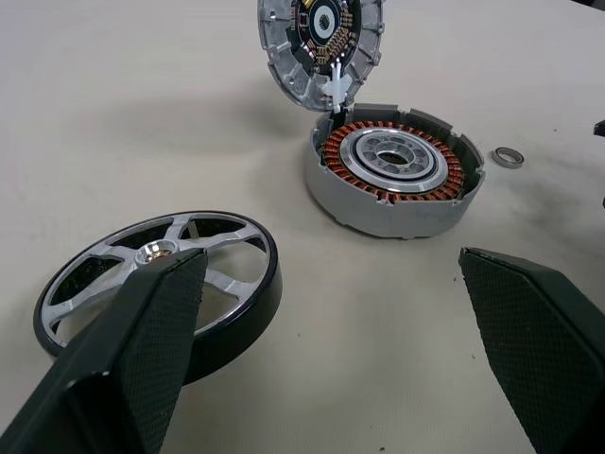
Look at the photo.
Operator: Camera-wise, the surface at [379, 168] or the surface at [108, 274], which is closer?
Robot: surface at [108, 274]
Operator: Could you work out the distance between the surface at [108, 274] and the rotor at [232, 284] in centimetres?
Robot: 4.9
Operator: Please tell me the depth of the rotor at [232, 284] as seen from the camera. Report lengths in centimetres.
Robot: 12.0
